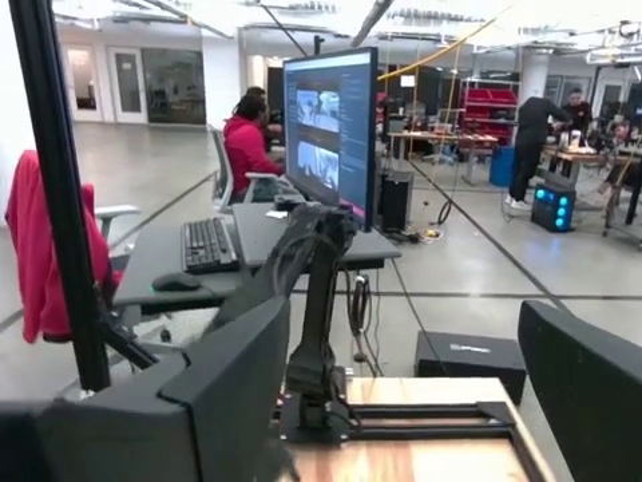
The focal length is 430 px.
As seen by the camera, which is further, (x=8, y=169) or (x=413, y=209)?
(x=413, y=209)

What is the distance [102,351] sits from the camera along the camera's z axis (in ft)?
2.397

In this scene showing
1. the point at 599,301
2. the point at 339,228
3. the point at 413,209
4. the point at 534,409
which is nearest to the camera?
the point at 339,228

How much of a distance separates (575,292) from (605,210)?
2.227 meters

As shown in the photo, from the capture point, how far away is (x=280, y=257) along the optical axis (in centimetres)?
58.0

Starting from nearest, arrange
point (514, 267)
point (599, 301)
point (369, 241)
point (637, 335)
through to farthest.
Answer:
point (369, 241) → point (637, 335) → point (599, 301) → point (514, 267)

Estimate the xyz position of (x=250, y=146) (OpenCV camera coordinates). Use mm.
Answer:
(-531, -727, 3417)

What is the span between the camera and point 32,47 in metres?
0.574

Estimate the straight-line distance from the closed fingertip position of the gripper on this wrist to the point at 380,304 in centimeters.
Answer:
309.2

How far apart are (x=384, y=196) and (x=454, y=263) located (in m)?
1.048

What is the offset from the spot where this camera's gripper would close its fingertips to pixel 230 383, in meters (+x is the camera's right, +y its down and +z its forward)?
(-0.036, 0.005, -0.034)

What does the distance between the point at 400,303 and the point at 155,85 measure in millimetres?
4369

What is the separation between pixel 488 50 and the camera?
5.358 m

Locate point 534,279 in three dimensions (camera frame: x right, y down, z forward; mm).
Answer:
(1844, 329, 3573)

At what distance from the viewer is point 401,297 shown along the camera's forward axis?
323.3 cm

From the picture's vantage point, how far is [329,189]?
4.129 feet

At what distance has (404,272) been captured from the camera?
3644mm

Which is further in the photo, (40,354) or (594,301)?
(594,301)

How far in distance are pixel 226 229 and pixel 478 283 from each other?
254.6 centimetres

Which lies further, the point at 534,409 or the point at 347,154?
the point at 534,409

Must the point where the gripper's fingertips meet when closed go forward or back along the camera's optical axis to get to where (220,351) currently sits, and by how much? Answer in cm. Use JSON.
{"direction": "back", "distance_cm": 3.0}

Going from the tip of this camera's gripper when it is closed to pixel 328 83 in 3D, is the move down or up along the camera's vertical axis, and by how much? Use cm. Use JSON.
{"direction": "up", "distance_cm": 44.6}

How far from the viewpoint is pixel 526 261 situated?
154.12 inches

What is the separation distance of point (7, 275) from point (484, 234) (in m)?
4.245

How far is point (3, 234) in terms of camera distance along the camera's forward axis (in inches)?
162.42

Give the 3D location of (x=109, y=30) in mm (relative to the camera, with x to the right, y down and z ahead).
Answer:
(-2519, -2524, 5439)

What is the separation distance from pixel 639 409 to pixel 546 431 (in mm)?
2332
